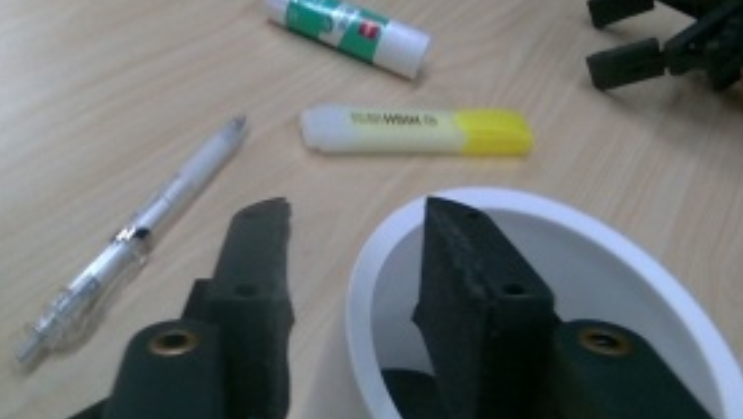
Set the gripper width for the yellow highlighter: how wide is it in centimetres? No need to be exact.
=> About 2cm across.
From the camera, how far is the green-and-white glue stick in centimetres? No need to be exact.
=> I'd say 32cm.
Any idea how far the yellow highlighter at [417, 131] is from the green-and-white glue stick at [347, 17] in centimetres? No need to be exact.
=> It comes to 8cm.
